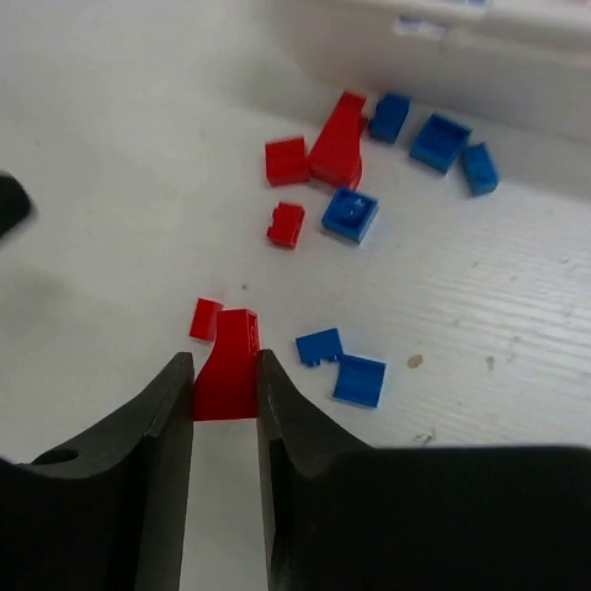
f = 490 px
Which horizontal direction does the small blue square brick at pixel (352, 209) take toward the red lego at pixel (225, 397) in this image, right or left?
A) right
B) left
B

I need the image direction: is the small blue square brick at pixel (352, 209) up or down from the red lego at pixel (225, 397) in this shot?
A) down
B) up
B

Does the small blue square brick at pixel (352, 209) have a width smaller than 3.6 cm?
A) Yes
B) No
A

